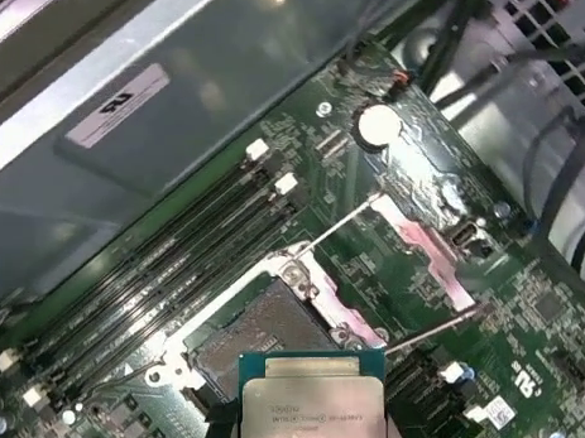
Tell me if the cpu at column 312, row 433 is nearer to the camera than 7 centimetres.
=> no
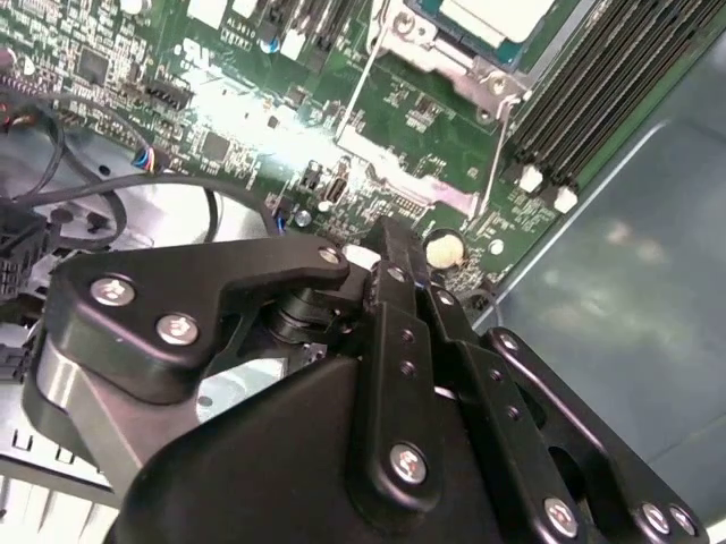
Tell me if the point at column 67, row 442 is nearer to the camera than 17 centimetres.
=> yes
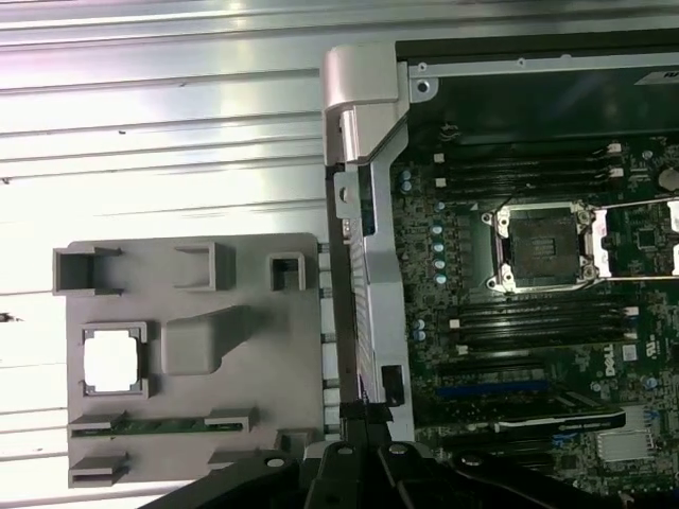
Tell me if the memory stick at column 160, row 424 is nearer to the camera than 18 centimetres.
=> no
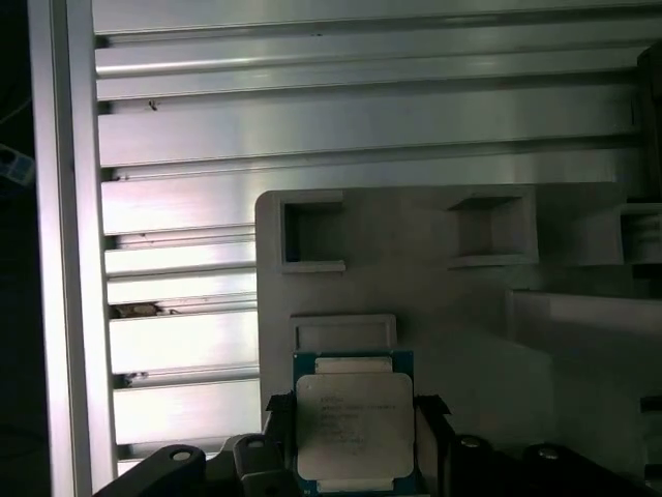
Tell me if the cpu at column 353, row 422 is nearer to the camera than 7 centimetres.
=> no
